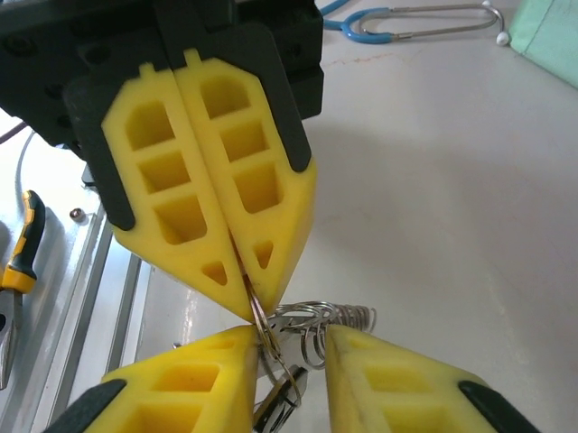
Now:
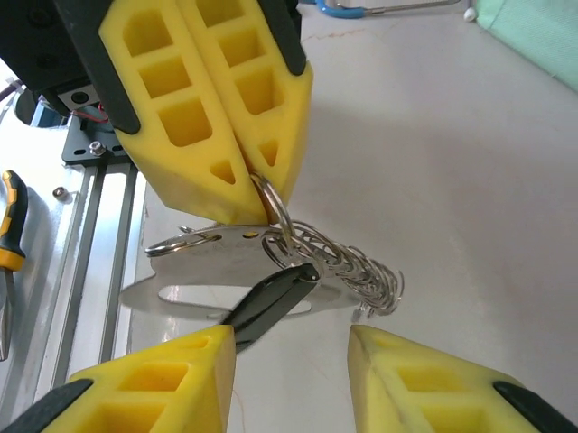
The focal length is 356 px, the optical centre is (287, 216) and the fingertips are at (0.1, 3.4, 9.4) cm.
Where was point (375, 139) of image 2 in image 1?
[401, 165]
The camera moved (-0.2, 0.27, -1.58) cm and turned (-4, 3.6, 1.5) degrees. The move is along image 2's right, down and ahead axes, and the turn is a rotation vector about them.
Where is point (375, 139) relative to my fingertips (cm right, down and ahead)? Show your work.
Same point in image 1: (401, 165)
Lens distortion: small
Without the rotation = (401, 165) rotated by (4, -3.6, -1.5) degrees = (376, 138)
Parallax in x = 376 - 375 = 1 px, too small to triangulate
Depth ≈ 32.5 cm
Right of the camera = (x - centre x) · depth / focal length = (375 - 287) · 32.5 / 356 = 8.0 cm
Down from the camera = (y - centre y) · depth / focal length = (139 - 216) · 32.5 / 356 = -7.0 cm
From the fingertips = (right, down, depth) - fingertips = (8.0, -7.0, 32.5) - (0.1, 3.4, 9.4) = (7.9, -10.4, 23.1) cm
Between the fingers? no
